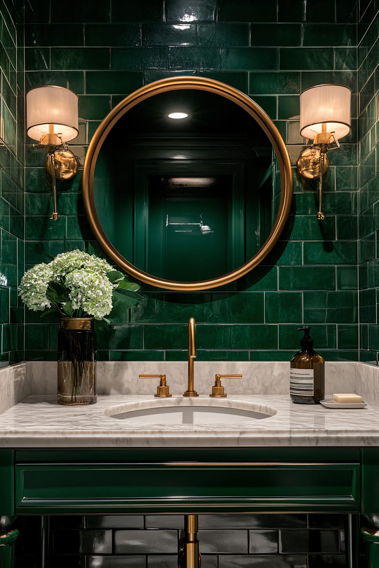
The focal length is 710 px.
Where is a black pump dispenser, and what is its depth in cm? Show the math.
Location: (307, 372)
Edge pixels: (306, 325), (307, 404)
Apparent size = sqrt((307 - 306)**2 + (404 - 325)**2) = 79 px
Real size ~ 20.5 cm
Distance = focal length * real size / apparent size = 710 * 20.5 / 79 = 184.2 cm
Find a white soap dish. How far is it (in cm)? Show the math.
Location: (342, 404)
Edge pixels: (320, 402), (366, 405)
Apparent size = sqrt((366 - 320)**2 + (405 - 402)**2) = 46 px
Real size ~ 11.9 cm
Distance = focal length * real size / apparent size = 710 * 11.9 / 46 = 183.7 cm
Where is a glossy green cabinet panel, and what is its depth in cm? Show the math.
Location: (186, 487)
Edge pixels: (16, 487), (357, 487)
Apparent size = 357 - 16 = 341 px
Real size ~ 76.2 cm
Distance = focal length * real size / apparent size = 710 * 76.2 / 341 = 158.7 cm
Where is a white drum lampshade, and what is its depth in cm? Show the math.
Location: (325, 111)
Edge pixels: (300, 134), (348, 88)
Apparent size = sqrt((348 - 300)**2 + (134 - 88)**2) = 66 px
Real size ~ 18.5 cm
Distance = focal length * real size / apparent size = 710 * 18.5 / 66 = 199.0 cm
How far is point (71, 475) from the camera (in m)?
1.58
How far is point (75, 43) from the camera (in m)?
2.09
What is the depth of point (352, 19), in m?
2.10
